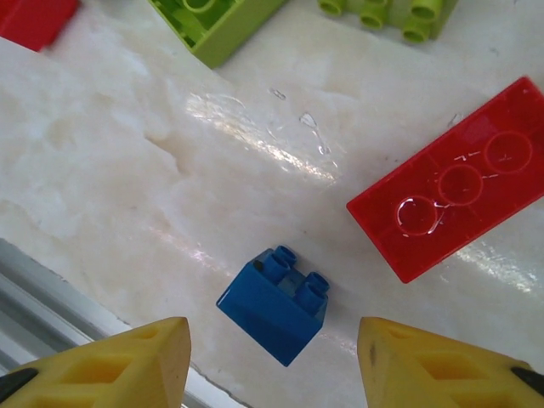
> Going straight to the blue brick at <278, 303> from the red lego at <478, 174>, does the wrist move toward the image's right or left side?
Left
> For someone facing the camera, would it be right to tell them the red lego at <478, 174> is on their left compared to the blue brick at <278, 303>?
Yes
